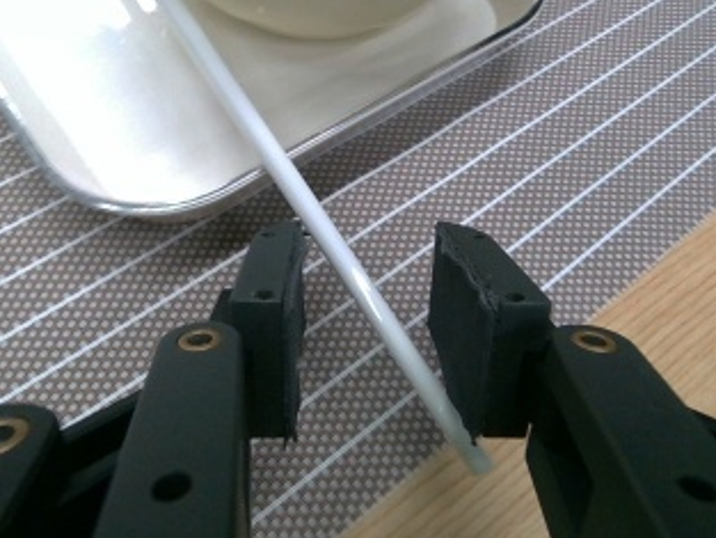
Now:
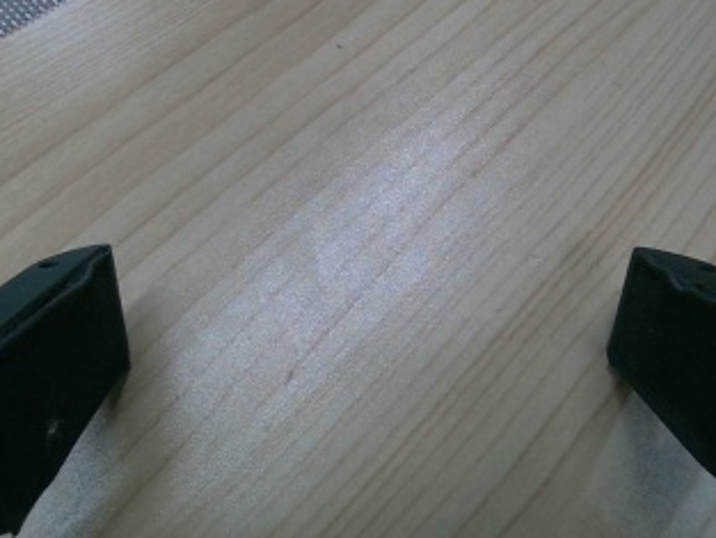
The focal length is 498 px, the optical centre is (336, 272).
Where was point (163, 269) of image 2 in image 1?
out of view
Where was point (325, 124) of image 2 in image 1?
out of view
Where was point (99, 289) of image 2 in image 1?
on the gripper
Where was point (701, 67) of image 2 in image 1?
out of view
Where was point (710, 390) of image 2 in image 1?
on the gripper
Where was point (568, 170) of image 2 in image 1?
out of view
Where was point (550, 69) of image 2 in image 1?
out of view
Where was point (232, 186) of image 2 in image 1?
out of view
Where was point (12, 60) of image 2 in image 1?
out of view
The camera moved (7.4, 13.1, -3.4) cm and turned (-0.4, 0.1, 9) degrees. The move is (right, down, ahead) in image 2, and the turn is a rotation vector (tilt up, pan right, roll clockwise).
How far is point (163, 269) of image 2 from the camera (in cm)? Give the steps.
Match in image 1: out of view, so can't triangulate
Depth by eye ~ 10.3 cm
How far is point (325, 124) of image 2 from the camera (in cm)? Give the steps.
Match in image 1: out of view, so can't triangulate
Depth by eye ~ 11.8 cm
